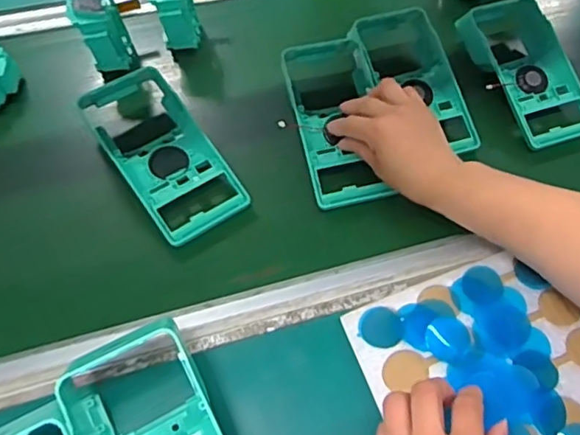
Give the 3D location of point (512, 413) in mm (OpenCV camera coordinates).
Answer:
(159, 140, 380)

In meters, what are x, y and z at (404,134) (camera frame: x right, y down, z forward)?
(0.099, -0.070, 0.472)

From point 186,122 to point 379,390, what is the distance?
0.317m

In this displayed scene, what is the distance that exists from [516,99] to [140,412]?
0.447m

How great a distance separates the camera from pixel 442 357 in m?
0.415

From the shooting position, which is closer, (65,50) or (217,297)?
(217,297)

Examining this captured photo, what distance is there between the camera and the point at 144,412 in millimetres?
439

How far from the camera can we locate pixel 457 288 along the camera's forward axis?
448 millimetres

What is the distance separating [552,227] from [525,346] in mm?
97

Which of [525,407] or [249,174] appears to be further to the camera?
[249,174]

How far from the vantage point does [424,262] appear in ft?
1.569

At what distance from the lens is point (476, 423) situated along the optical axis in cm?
31.8

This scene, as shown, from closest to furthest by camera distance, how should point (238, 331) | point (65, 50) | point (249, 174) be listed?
point (238, 331) → point (249, 174) → point (65, 50)

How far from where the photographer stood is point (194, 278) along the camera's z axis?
1.719 ft

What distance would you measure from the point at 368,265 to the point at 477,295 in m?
0.099

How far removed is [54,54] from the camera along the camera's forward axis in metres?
0.703

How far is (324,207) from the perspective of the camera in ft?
1.712

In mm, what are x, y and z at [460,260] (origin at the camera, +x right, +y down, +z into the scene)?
(147, 37, 468)

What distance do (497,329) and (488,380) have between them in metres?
0.044

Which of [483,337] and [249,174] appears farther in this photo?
[249,174]

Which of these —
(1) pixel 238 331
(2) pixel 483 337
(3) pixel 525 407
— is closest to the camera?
(3) pixel 525 407

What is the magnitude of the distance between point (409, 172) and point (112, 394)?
285 millimetres

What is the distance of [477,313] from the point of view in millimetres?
434
